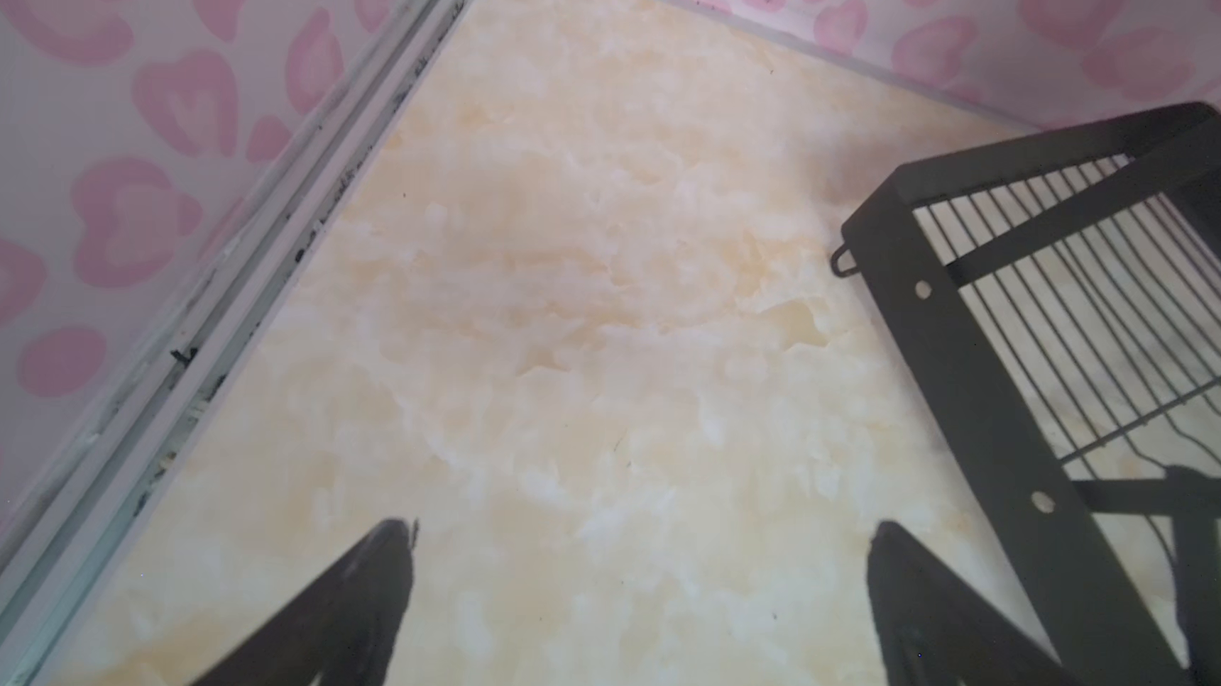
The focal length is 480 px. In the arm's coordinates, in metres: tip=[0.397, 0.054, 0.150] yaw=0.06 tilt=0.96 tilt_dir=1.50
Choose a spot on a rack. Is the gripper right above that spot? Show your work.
Rack: at (950, 352)
Where the gripper would land: (581, 542)
Offset right in the image ≈ 0.172 m
Offset up in the image ≈ 0.076 m
Image right, in the arm's axes = (cos(yaw), sin(yaw)) = (cos(0.06), sin(0.06)) = (0.998, 0.060)
Image up, in the arm's axes = (-sin(yaw), cos(yaw)) = (-0.060, 0.998)
Move = offset right × image right + offset up × image up = 0.172 × (0.998, 0.060) + 0.076 × (-0.060, 0.998) = (0.167, 0.086) m
Goal = tip + move = (0.397, 0.054) + (0.167, 0.086) = (0.564, 0.140) m
Length of the move = √(0.167² + 0.086²) = 0.188 m
Lined up (within 0.02 m)? 0.188 ≥ 0.02, so no
